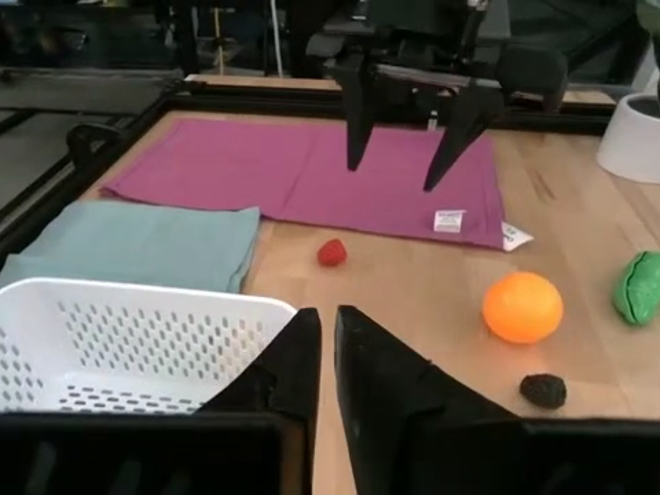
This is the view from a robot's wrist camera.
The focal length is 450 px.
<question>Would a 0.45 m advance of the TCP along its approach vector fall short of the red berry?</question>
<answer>no</answer>
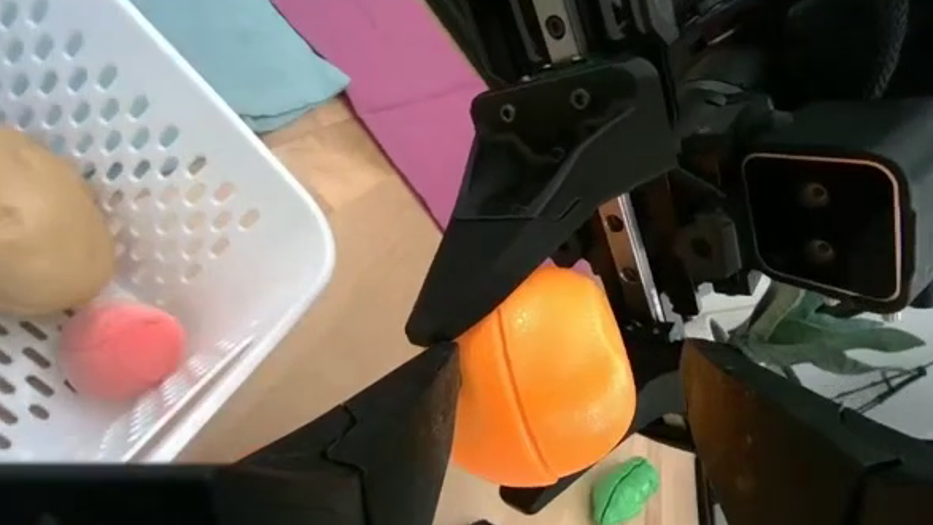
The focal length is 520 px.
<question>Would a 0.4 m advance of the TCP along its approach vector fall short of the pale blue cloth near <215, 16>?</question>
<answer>no</answer>
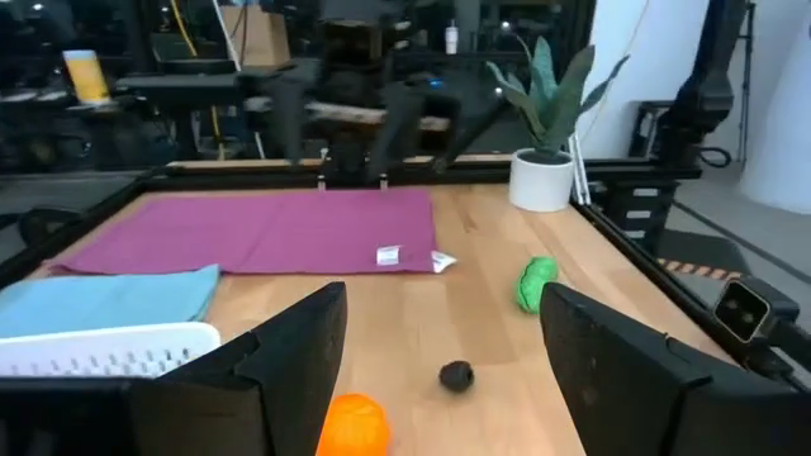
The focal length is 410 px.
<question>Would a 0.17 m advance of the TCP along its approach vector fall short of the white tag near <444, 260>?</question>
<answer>yes</answer>
